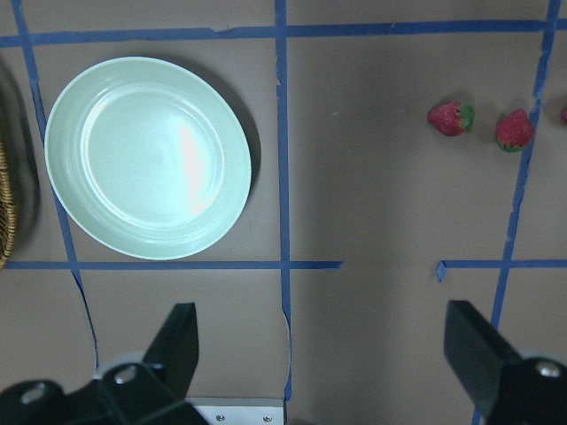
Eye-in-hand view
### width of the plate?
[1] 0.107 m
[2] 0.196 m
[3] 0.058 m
[2] 0.196 m

